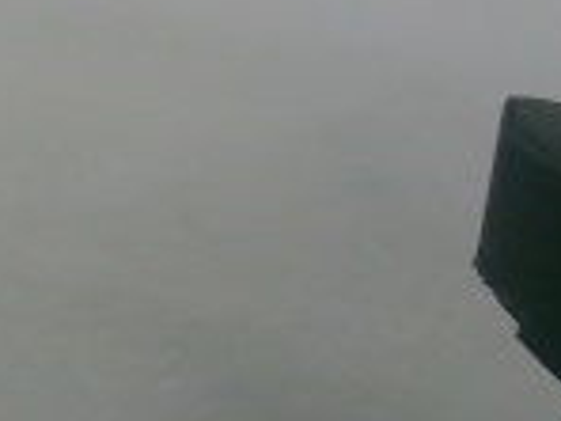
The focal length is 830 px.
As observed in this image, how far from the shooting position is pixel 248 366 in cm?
13.9

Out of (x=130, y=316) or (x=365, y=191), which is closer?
(x=130, y=316)

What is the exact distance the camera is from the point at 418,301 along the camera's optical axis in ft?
0.49

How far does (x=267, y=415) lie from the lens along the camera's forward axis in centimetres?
13.6

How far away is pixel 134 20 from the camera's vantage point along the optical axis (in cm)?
16.9

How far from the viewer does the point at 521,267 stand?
0.323 ft

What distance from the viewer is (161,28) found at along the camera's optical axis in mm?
169

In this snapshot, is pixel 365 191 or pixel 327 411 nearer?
pixel 327 411

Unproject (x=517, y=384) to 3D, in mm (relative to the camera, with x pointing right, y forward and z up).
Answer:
(37, 147, -28)

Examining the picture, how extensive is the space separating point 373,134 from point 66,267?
6.5cm

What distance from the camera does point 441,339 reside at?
5.83 inches

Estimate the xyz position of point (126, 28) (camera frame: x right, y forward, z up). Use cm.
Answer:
(-3.2, 16.8, 3.8)

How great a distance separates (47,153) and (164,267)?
0.104ft

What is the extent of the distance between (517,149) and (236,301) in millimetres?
62

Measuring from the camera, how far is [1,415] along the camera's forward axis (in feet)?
0.42

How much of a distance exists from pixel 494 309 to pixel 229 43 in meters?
0.07

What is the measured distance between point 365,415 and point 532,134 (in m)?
0.06

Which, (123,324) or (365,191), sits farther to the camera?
(365,191)

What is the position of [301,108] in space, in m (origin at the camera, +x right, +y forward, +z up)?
(0.003, 0.166, 0.020)

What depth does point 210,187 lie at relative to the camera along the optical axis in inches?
6.04
